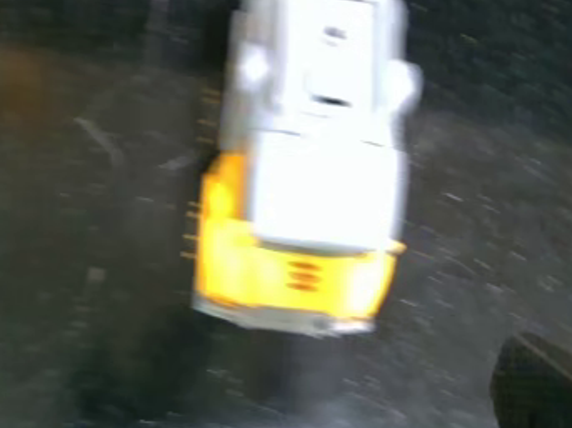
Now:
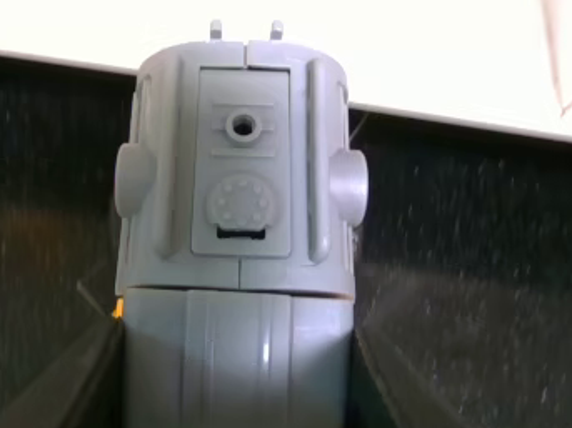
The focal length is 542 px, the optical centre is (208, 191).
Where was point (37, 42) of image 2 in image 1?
out of view
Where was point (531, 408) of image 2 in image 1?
out of view
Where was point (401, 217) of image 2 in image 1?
[455, 46]
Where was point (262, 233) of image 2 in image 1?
moved
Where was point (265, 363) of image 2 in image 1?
moved
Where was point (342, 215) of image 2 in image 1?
moved
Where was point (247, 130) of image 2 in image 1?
moved
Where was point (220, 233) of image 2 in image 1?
moved
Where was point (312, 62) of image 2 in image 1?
moved
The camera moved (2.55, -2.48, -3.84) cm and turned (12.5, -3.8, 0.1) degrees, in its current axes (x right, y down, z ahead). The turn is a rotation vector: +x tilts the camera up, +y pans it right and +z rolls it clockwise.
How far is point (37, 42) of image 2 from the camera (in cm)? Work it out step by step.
Match in image 1: out of view, so can't triangulate
Depth by eye: about 20.4 cm
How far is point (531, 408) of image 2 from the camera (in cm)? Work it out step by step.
Match in image 1: out of view, so can't triangulate
Depth by eye: about 22.7 cm
